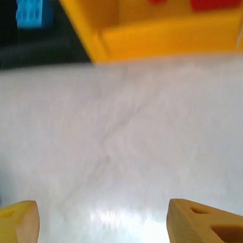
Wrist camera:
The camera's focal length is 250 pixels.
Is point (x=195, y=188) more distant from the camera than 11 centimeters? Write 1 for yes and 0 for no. 1
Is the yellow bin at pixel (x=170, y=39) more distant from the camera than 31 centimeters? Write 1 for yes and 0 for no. 0
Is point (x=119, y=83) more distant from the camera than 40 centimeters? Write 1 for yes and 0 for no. 0
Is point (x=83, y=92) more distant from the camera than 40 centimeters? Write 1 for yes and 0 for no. 0
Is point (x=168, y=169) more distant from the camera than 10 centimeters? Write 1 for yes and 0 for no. 1
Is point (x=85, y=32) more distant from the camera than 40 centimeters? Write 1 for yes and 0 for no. 0
